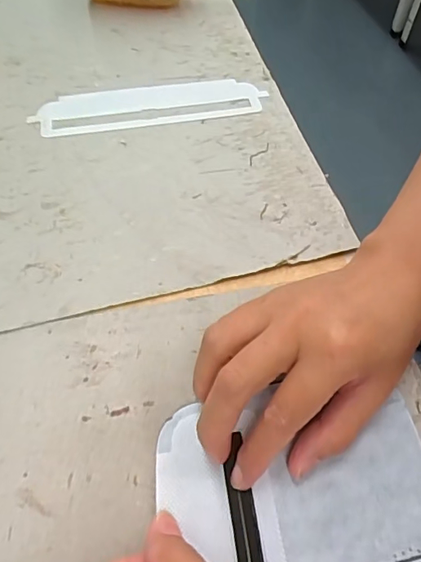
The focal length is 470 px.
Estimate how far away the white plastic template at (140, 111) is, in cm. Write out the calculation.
Edges: (27, 120), (268, 93)
Physical size ≈ 20.7 cm
Size in pixels = √((268 − 27)² + (120 − 93)²) = 243 px
Distance = focal length × physical size ÷ size in pixels = 470 × 20.7 ÷ 243 = 40.0 cm
